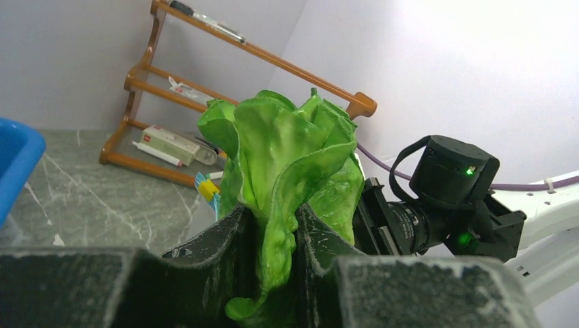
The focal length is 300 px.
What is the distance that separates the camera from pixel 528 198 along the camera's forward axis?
0.34 metres

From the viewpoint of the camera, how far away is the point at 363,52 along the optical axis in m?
0.79

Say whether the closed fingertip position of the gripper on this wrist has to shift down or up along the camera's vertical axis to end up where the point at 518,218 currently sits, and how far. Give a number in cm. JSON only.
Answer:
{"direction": "down", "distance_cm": 4.0}

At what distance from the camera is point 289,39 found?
2.997 feet

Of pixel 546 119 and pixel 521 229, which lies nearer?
pixel 521 229

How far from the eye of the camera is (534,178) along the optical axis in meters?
0.62

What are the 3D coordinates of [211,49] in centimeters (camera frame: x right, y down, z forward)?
(-19.2, -28.7, 72.6)

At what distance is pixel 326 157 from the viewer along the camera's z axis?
11.9cm

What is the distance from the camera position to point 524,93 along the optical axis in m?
0.62

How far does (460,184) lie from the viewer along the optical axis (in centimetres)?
28.5

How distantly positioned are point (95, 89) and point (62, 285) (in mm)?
672

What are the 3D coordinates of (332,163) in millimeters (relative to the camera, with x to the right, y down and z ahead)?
(18, -1, 122)

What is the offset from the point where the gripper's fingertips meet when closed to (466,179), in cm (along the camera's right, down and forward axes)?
(17.8, -0.4, 13.3)

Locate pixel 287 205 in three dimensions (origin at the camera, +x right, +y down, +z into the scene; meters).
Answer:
(-0.001, 0.015, 0.109)

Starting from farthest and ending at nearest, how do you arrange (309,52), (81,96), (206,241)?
(309,52)
(81,96)
(206,241)

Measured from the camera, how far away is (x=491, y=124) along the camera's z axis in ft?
2.14

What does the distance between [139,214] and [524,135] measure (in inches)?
30.41

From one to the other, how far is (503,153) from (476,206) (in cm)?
44.4

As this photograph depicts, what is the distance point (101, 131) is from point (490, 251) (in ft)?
2.33

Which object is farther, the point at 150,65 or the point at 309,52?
the point at 309,52

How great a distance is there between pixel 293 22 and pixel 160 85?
1.603 ft

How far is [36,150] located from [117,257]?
372 millimetres

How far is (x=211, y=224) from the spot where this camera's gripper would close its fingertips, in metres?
0.42

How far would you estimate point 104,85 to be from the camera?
58.5cm

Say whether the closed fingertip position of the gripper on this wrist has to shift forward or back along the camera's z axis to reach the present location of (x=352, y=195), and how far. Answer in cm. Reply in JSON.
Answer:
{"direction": "forward", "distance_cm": 2.0}

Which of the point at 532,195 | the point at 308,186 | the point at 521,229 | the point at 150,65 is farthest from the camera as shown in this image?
the point at 150,65

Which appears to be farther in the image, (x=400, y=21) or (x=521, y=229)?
(x=400, y=21)
